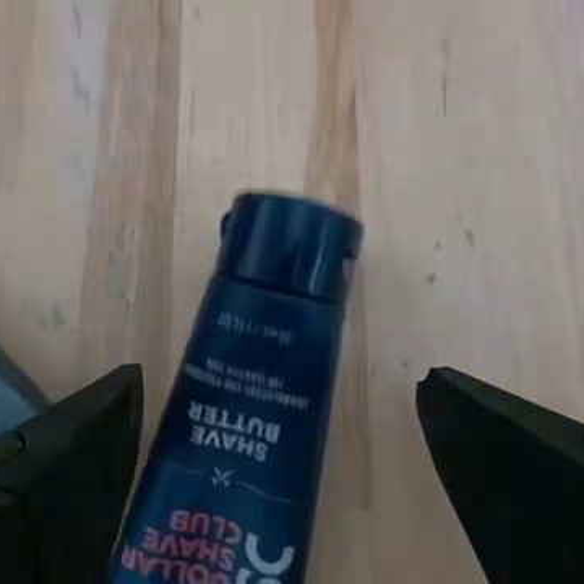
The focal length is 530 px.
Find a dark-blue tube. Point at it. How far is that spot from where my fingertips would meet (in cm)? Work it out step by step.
Where the fingertips would meet: at (280, 387), depth ~ 10.9 cm
Dark-blue tube: at (234, 404), depth ~ 10.2 cm
Ahead = object depth - fingertip depth = 10.2 - 10.9 = -0.7 cm
Right of the fingertips ~ -1.0 cm
Down from the fingertips ~ 0.2 cm
Total distance = sqrt(ahead**2 + right**2 + down**2) = sqrt((-0.7)**2 + (-1.0)**2 + 0.2**2) = 1.2 cm
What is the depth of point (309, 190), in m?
0.13
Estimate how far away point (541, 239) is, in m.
0.12
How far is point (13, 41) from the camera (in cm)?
15.8
